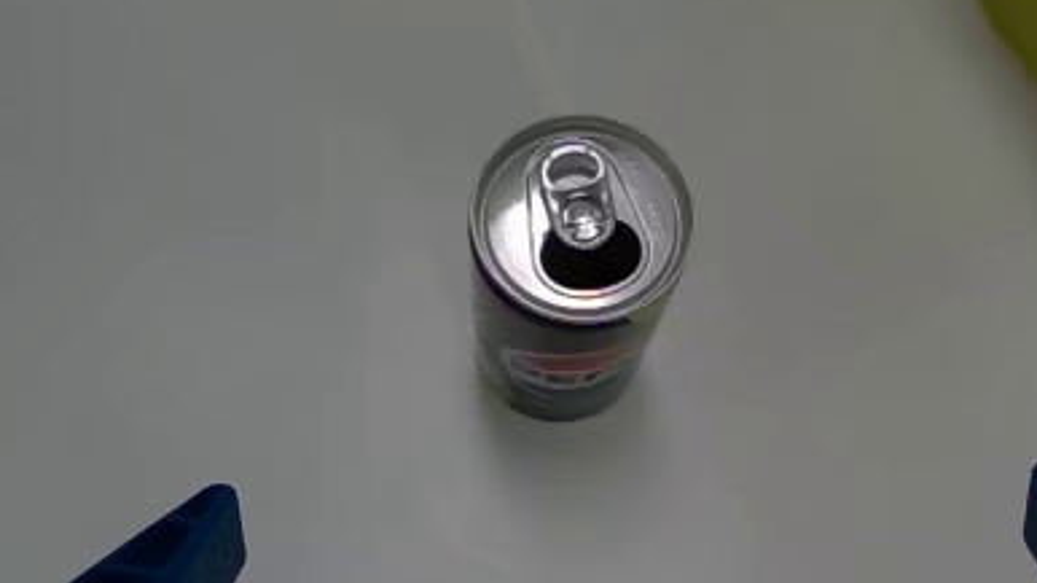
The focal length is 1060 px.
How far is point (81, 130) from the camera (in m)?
0.330
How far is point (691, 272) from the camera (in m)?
0.344
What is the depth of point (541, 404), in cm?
29.7
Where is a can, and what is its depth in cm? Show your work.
Position in the image: (573, 248)
Edges: (474, 268), (681, 268)
Apparent size = 681 - 474 = 207 px
Actual size ≈ 4.6 cm
Distance = focal length · actual size / apparent size = 1060 · 4.6 / 207 = 23.6 cm
